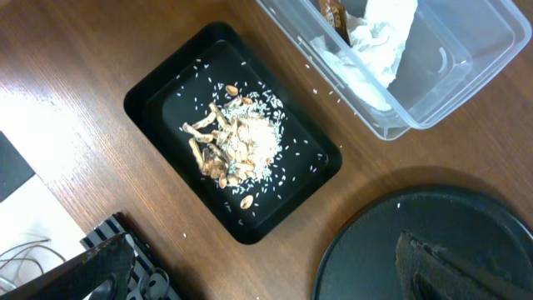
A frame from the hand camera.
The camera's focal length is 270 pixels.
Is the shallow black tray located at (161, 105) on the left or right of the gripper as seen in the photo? Left.
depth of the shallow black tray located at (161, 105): 16.0 in.
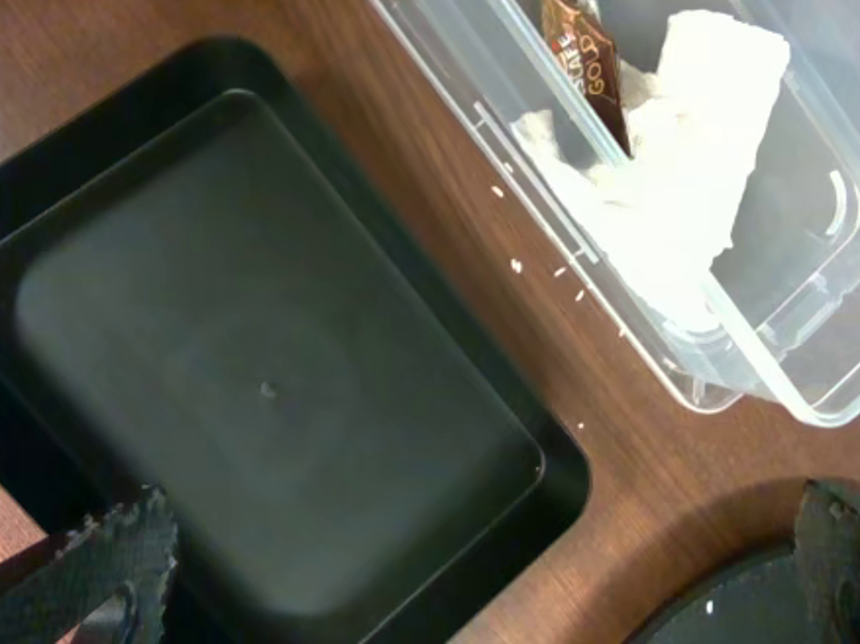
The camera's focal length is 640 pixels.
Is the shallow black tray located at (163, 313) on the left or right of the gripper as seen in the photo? Left.
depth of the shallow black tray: 11.7 in.
